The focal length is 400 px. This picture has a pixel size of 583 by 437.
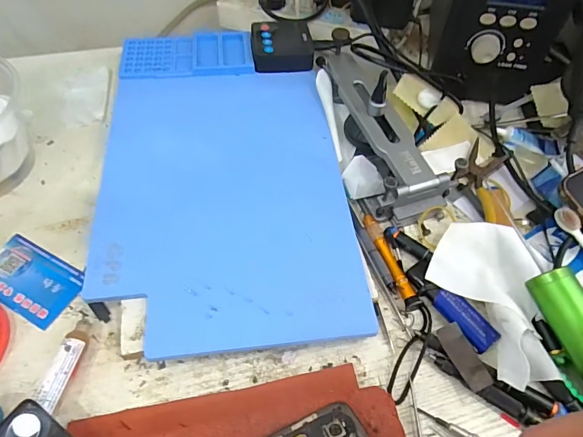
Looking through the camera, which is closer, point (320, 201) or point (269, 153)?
point (320, 201)

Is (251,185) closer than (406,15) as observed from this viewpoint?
Yes

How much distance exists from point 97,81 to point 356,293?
0.402 m

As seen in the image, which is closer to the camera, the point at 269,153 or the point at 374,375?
the point at 374,375

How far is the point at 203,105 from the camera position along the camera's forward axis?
1.423 ft

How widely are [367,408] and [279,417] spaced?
2.31 inches

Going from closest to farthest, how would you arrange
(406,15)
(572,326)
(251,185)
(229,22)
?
(572,326) → (251,185) → (406,15) → (229,22)

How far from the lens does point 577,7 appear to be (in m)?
0.392

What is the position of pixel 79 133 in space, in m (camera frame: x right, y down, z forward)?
(-0.231, -0.093, 0.439)

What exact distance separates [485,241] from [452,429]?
0.158 meters

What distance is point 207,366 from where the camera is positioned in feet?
1.002

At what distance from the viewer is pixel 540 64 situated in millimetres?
432

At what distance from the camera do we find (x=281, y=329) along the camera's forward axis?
29.9cm

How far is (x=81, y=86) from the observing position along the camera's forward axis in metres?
0.481

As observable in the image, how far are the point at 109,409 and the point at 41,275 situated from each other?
13.2 cm

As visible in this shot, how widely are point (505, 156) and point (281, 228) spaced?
0.250 meters

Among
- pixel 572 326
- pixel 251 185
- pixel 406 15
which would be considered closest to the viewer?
pixel 572 326

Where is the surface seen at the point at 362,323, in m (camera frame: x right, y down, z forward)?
(0.053, 0.079, 0.301)

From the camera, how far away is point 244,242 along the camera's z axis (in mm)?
343

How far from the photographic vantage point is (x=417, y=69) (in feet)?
1.521

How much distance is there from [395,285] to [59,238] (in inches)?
11.82

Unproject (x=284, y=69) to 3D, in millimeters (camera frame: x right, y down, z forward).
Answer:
(-8, -173, 466)

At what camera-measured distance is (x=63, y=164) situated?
1.363 ft
